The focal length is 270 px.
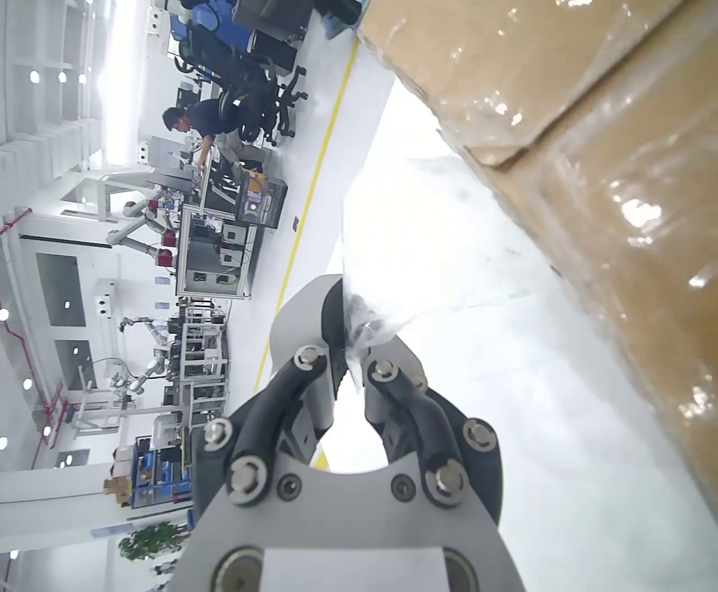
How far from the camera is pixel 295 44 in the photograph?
285.1 centimetres

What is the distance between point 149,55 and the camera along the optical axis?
204.61 inches

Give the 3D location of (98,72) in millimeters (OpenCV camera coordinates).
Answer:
(-5490, -4978, 5177)

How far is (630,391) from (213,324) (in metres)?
6.041

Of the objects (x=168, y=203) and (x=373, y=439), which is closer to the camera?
(x=373, y=439)

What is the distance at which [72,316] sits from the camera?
20.238 ft

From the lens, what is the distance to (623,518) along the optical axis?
0.471ft

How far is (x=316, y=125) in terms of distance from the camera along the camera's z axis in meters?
2.210

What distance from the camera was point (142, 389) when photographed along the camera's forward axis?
4.084 m

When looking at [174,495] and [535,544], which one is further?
[174,495]

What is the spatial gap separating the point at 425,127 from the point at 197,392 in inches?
221.64

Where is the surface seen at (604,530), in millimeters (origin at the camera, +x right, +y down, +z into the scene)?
(164, 148, 150)

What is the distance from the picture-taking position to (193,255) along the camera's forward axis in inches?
133.21

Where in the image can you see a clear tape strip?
(359,331)

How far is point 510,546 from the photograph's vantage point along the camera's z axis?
200 mm

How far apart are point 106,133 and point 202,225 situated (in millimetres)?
5486

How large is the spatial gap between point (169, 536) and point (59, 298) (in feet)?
19.459

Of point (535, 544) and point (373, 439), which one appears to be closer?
point (535, 544)
